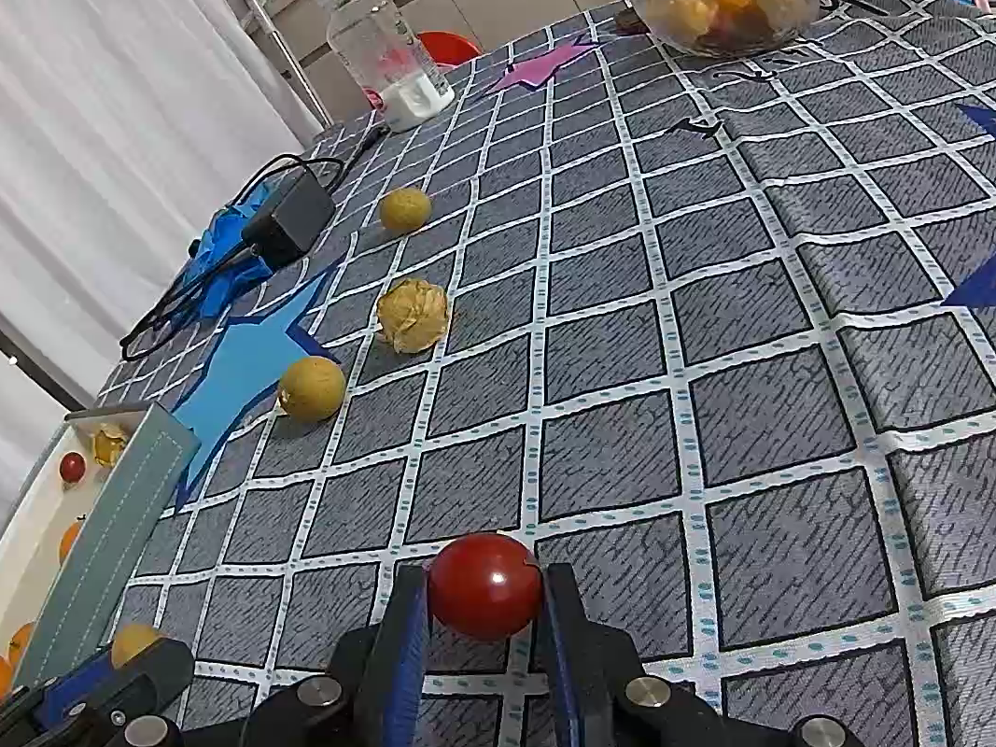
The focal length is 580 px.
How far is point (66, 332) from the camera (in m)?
0.71
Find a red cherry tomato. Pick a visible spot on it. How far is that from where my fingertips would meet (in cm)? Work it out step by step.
Where the fingertips would meet: at (492, 593), depth ≈ 12.9 cm
Red cherry tomato: at (484, 587), depth ≈ 10.9 cm
Forward = object depth - fingertip depth = 10.9 - 12.9 = -2.0 cm
Right of the fingertips ≈ -0.2 cm
Down from the fingertips ≈ -0.7 cm
Total distance = √(forward² + right² + down²) = √((-2.0)² + (-0.2)² + (-0.7)²) = 2.1 cm
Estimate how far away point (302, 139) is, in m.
1.48
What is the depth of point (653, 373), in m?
0.15
